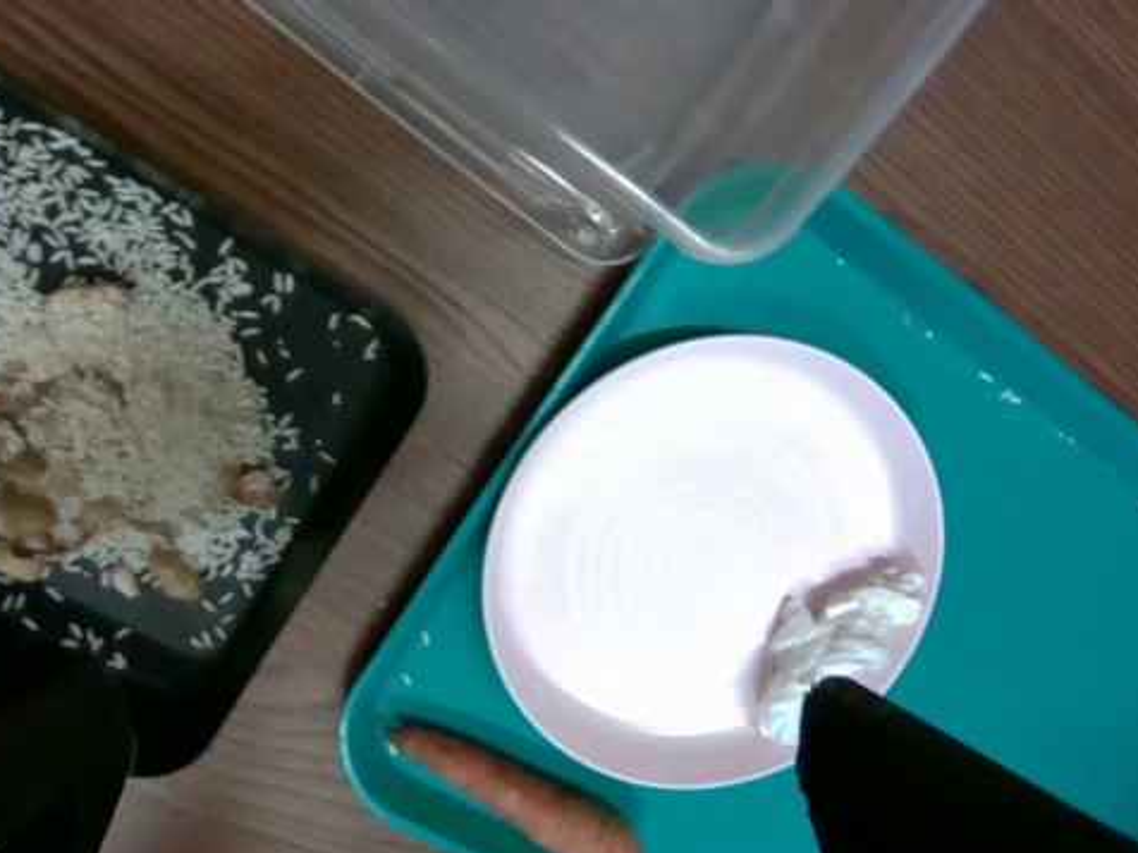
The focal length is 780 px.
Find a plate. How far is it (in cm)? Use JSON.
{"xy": [723, 479], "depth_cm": 30.5}
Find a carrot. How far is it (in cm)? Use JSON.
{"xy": [570, 825], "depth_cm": 31.7}
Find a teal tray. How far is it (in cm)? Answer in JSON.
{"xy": [1069, 670], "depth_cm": 35.5}
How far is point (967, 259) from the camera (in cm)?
31.0
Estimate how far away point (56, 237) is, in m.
0.26
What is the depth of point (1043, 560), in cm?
34.1
